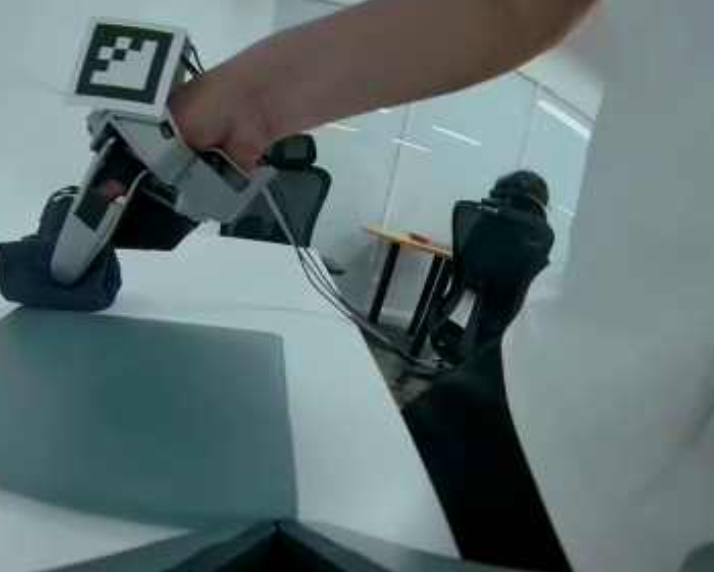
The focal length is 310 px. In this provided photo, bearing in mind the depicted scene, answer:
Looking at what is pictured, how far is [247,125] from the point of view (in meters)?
0.21

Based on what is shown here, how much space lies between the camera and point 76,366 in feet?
0.40

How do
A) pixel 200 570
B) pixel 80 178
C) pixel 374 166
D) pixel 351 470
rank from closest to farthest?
pixel 200 570
pixel 351 470
pixel 80 178
pixel 374 166

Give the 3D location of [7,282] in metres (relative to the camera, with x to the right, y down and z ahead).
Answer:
(-0.248, -0.023, 0.139)

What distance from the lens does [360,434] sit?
153 millimetres

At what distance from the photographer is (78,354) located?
0.13m

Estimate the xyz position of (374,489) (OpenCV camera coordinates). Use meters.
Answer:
(0.012, 0.089, 0.120)

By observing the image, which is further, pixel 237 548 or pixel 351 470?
pixel 351 470

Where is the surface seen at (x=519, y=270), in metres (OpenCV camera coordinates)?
(0.686, -0.086, 1.330)

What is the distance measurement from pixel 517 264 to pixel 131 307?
142.6 centimetres

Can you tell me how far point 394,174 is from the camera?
103.81 inches

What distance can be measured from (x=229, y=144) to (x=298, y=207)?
3.993ft

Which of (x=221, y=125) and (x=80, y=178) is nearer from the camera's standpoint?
(x=221, y=125)

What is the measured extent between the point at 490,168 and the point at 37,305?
10.850 ft

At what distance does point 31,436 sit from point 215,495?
0.09 meters

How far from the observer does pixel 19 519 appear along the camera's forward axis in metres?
0.04

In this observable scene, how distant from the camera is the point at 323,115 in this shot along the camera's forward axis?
0.23 metres

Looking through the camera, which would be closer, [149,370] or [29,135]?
[149,370]

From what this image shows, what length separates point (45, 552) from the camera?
41mm

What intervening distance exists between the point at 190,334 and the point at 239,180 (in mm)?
120

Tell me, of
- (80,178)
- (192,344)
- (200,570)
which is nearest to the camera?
(200,570)

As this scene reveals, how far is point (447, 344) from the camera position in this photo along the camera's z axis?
5.098 ft

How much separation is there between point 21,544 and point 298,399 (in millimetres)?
151
